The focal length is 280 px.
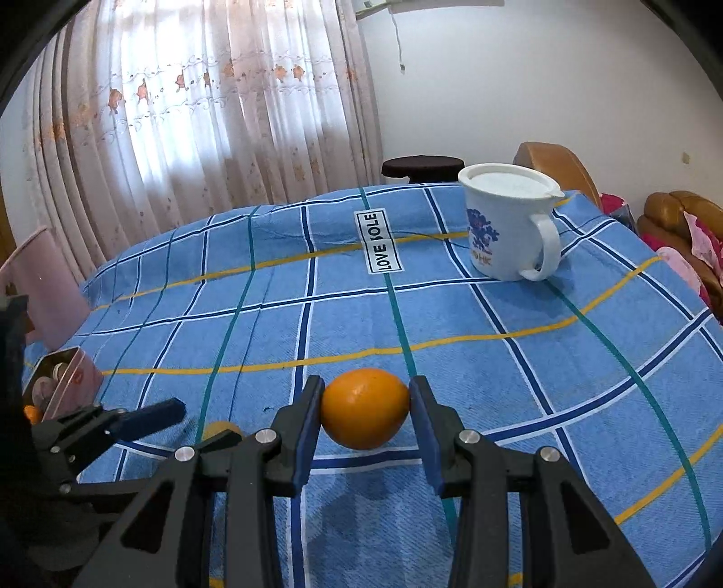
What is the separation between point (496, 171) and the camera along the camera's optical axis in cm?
23.0

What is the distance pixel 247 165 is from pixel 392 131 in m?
1.47

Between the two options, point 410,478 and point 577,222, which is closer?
point 410,478

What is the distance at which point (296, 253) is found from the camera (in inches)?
12.49

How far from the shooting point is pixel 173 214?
0.96 m

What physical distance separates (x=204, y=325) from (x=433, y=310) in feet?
0.73

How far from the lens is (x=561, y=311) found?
0.20 meters

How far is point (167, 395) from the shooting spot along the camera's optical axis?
0.596 ft

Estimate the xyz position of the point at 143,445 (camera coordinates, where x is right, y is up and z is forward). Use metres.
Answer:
(-0.169, -0.102, 0.142)

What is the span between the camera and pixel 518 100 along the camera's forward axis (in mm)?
1415

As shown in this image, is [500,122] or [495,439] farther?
[500,122]

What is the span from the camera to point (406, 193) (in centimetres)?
31.8

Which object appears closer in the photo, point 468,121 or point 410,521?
point 410,521

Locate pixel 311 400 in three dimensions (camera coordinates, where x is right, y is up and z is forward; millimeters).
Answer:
(-20, -33, 99)

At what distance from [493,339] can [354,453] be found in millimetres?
127

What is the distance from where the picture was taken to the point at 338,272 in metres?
0.29

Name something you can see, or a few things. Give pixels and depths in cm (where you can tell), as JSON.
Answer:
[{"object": "yellow fruit", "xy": [220, 427], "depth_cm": 13.7}, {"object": "pink jug", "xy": [43, 281]}, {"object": "open tin", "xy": [68, 376]}]

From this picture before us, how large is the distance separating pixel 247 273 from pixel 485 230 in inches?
10.59
